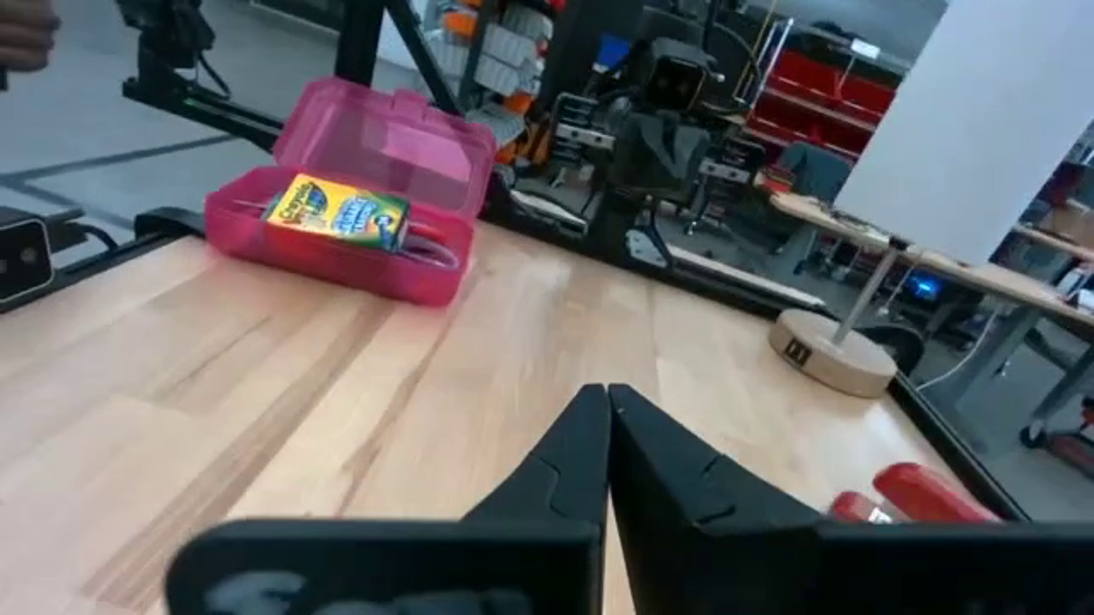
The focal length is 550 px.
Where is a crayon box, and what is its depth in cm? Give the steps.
Pixel: (335, 216)
Edge pixels: (278, 196), (403, 227)
Size in pixels = sqrt((403 - 278)**2 + (227 - 196)**2) = 129 px
Physical size ~ 10.6 cm
Depth = focal length * physical size / size in pixels = 550 * 10.6 / 129 = 45.2 cm
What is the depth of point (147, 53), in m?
0.67
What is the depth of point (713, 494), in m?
0.06
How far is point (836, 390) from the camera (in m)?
0.60
